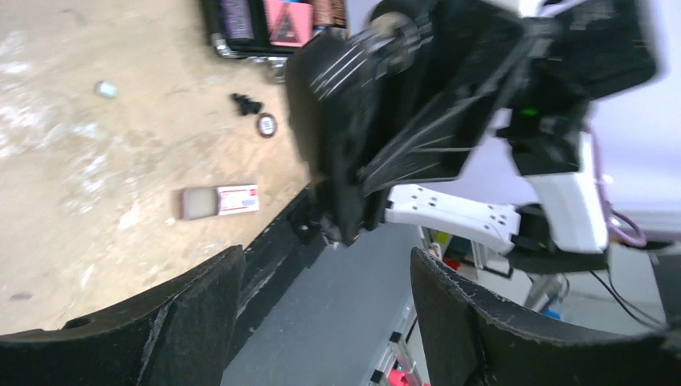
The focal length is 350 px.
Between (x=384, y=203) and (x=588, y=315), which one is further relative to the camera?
(x=588, y=315)

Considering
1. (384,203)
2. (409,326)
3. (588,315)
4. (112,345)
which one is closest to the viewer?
(112,345)

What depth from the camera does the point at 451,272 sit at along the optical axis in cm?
11.0

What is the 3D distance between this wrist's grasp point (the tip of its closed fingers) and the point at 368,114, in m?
0.074

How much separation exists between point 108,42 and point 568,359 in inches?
18.15

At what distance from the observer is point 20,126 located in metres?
0.309

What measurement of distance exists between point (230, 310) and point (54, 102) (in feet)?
1.109

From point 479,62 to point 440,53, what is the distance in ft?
0.127

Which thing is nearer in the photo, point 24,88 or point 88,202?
point 24,88

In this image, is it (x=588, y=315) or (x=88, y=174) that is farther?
(x=588, y=315)

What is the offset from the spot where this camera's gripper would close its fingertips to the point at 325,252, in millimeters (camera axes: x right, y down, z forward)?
(-31, 85, 519)

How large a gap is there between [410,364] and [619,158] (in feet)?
2.314

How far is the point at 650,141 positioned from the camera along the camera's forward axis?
624 millimetres

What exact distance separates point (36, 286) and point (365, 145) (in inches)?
13.80

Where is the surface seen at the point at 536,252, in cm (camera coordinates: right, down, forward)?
(26.5, 7.8, 47.8)

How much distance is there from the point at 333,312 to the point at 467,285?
637 millimetres

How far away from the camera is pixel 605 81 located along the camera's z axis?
0.783 ft

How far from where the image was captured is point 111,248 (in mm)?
372

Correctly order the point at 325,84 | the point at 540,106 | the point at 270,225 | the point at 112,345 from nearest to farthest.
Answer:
the point at 112,345 → the point at 325,84 → the point at 540,106 → the point at 270,225

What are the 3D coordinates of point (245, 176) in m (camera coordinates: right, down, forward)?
(-0.150, -0.029, 0.515)

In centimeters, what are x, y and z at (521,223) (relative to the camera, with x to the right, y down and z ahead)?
(25.5, 3.9, 49.8)

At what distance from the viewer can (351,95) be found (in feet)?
0.476

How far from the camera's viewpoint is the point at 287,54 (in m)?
0.523

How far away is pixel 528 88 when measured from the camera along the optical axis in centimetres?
27.1

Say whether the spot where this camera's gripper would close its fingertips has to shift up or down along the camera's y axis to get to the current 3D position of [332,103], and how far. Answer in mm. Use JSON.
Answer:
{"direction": "up", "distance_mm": 61}

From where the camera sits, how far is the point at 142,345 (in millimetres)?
71

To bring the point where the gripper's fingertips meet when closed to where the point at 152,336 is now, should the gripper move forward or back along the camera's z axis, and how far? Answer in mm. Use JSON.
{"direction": "back", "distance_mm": 74}
